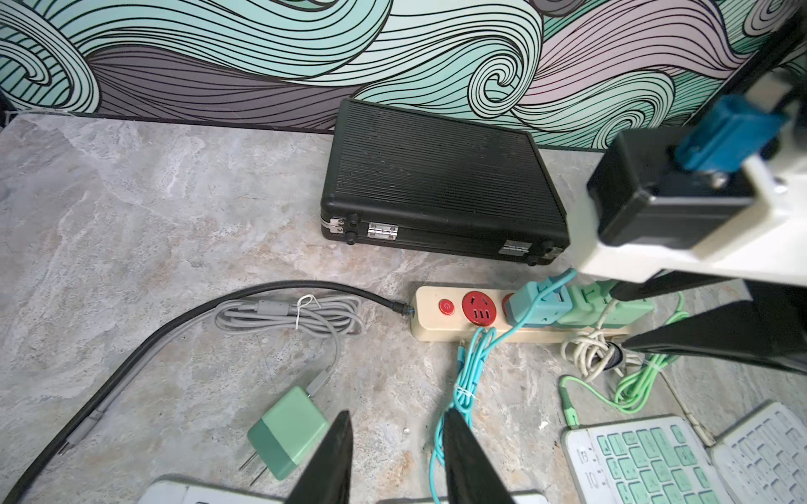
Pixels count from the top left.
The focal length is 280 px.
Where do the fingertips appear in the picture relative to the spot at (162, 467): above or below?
Above.
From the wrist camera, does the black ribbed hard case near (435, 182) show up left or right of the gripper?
Right.
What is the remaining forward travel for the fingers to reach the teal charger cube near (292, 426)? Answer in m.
0.074 m.
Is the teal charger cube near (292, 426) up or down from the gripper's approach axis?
Down.
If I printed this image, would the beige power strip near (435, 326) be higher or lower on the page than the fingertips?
Higher.
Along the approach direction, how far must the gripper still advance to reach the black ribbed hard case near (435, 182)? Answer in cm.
27.3 cm.
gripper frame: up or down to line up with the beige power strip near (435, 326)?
Down.
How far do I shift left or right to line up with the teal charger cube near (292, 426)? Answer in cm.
7.9 cm left.
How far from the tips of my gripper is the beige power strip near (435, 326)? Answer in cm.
18.3 cm.
